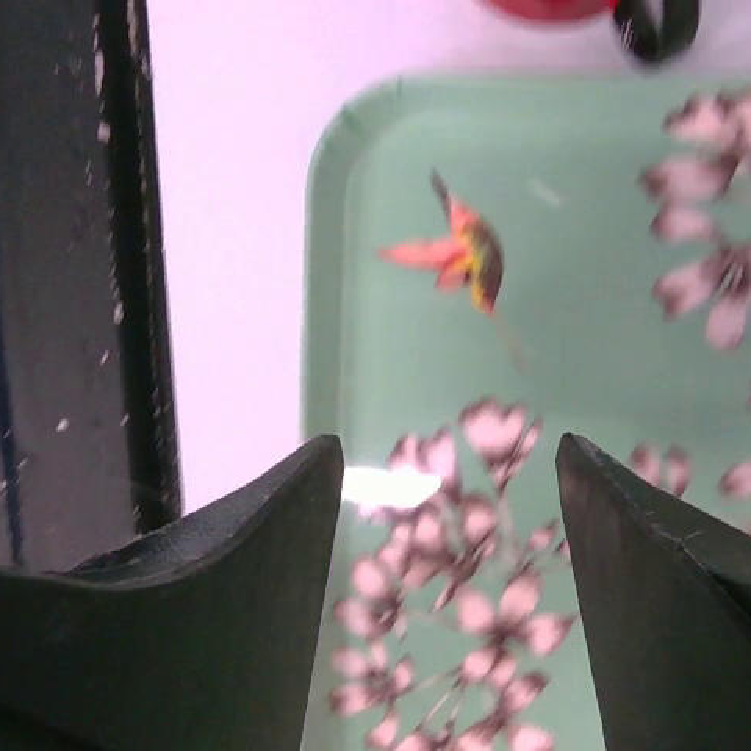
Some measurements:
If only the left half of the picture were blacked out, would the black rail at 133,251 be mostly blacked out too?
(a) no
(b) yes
b
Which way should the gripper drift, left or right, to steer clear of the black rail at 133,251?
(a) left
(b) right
b
